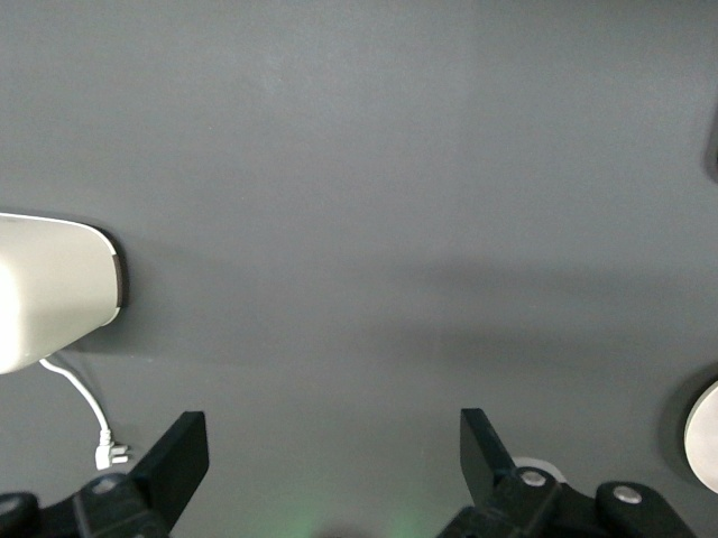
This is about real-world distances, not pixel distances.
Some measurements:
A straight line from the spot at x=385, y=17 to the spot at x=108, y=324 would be 20.0in long.
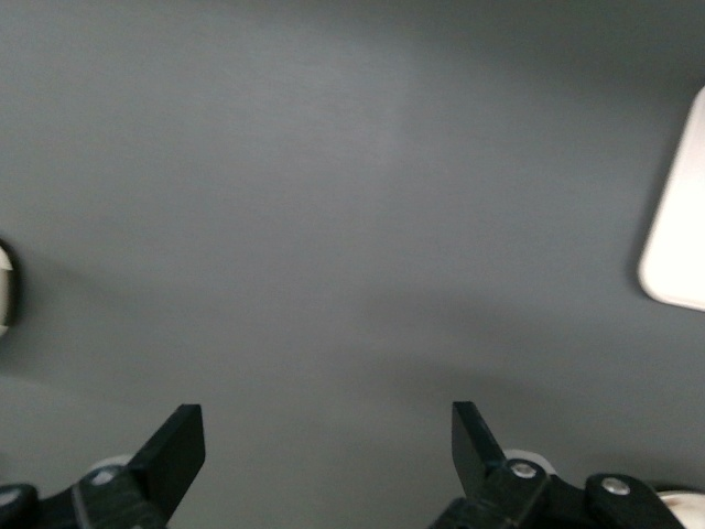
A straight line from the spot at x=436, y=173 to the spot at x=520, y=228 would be 4.0in long.
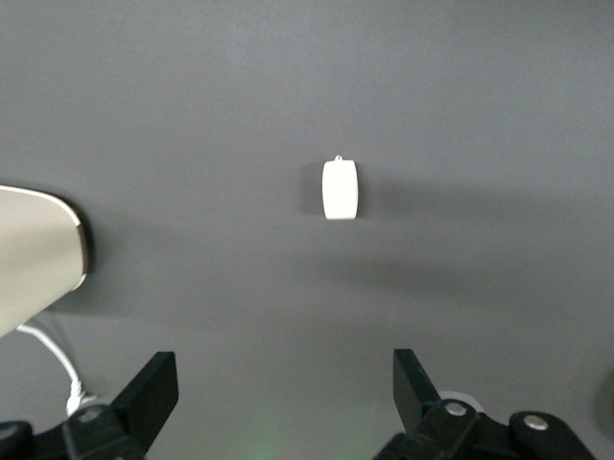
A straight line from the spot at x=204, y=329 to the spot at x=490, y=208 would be 15.6in long.
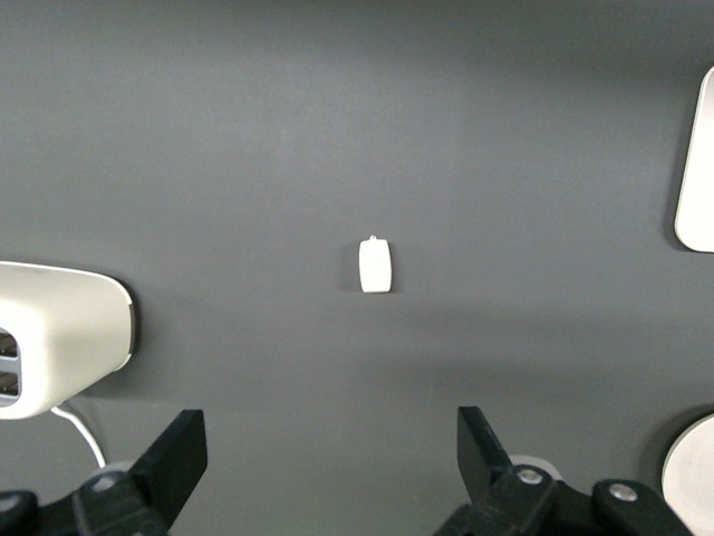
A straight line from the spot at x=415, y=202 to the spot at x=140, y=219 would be 14.0in long.
